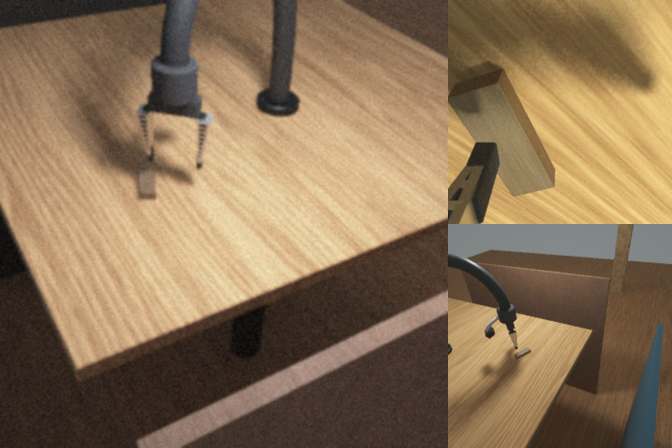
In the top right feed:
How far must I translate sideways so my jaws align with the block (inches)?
1.6 inches left.

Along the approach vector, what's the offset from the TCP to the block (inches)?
Looks like 1.0 inches.

